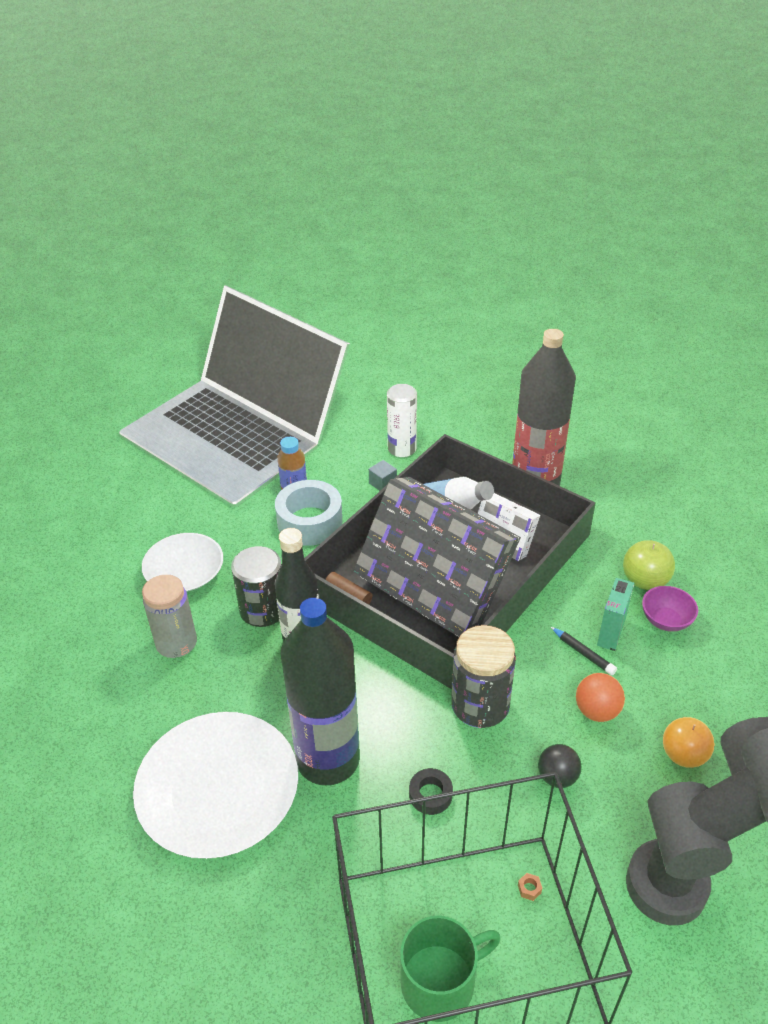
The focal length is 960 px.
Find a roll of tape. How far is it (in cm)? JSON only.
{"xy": [307, 499], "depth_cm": 166.7}
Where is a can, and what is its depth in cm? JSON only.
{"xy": [402, 420], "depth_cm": 170.9}
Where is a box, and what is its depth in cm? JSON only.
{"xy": [435, 555], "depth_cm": 142.6}
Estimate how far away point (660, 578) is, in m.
1.485
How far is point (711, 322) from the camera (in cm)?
208.5
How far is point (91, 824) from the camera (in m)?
1.250
